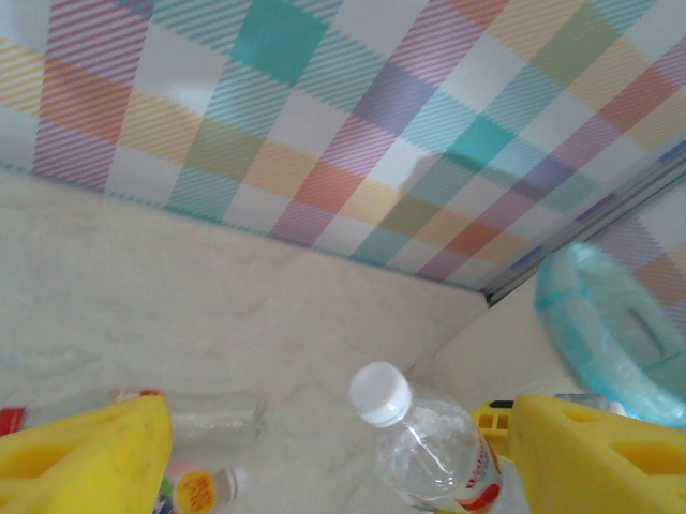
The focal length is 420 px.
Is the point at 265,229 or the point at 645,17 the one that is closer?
the point at 645,17

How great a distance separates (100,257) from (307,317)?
11.82 inches

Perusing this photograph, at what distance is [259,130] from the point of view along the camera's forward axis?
577 mm

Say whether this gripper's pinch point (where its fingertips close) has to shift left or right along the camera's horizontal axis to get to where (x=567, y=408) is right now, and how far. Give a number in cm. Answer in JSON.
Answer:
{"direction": "right", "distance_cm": 4.4}

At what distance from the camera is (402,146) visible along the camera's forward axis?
2.098ft

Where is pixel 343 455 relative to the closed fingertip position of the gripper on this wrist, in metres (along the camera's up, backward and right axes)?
(-0.224, -0.458, 0.008)

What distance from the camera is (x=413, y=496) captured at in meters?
0.240

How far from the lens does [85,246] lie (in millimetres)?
529

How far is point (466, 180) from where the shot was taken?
0.720m

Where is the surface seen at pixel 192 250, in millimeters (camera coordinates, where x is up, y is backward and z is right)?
(12, -618, -212)

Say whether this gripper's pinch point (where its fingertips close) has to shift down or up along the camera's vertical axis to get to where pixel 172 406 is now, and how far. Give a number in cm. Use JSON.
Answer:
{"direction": "down", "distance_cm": 11.4}

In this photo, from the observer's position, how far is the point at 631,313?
26.97 inches

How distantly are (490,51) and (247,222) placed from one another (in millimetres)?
442

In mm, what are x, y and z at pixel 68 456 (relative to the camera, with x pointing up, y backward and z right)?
(-31, -65, -42)

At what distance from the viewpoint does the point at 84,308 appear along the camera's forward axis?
48.3 cm

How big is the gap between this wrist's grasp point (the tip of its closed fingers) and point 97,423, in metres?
0.048

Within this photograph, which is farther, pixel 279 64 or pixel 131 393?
pixel 279 64

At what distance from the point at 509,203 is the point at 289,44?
50.6 centimetres

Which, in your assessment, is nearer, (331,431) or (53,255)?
(53,255)

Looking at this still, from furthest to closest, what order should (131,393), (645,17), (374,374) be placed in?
(645,17)
(131,393)
(374,374)

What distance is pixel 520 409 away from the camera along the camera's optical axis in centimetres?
8.9

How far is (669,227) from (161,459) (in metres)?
0.946

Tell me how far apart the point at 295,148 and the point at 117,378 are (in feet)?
1.233

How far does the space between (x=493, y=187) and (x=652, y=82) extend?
26.6 cm

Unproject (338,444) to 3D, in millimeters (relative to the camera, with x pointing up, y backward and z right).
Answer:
(-248, -556, 2)

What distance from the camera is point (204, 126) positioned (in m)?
0.560

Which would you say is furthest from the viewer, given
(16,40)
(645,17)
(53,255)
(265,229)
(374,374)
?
(265,229)
